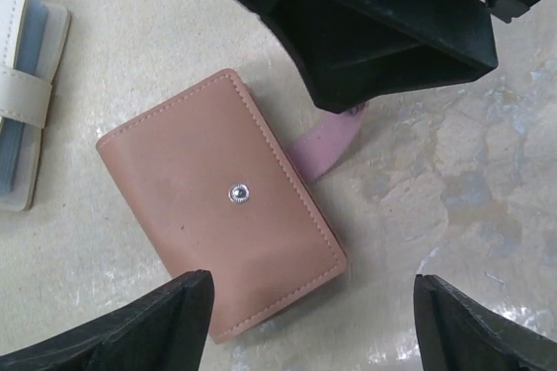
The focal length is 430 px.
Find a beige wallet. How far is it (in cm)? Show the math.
Position in the image: (200, 170)
Edge pixels: (162, 104), (284, 307)
Apparent span = √((284 - 162)² + (307 - 104)²) = 237 px
Physical span ≈ 10.3 cm
Distance = focal length × physical span / apparent span = 430 × 10.3 / 237 = 18.7 cm
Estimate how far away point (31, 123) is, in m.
0.20
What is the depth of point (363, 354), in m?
0.21
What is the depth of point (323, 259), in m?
0.19
